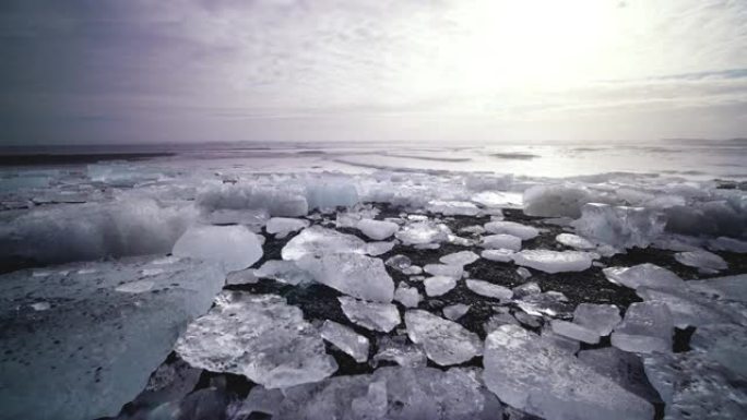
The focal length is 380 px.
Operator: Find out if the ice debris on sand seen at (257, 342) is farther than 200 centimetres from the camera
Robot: no
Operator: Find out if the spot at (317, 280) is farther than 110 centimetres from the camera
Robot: yes
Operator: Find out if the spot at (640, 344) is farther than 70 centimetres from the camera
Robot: yes
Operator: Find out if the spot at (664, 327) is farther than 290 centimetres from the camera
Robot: no
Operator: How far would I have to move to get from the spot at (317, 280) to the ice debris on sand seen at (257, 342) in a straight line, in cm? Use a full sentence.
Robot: The straight-line distance between the spot at (317, 280) and the ice debris on sand seen at (257, 342) is 50.4 centimetres.
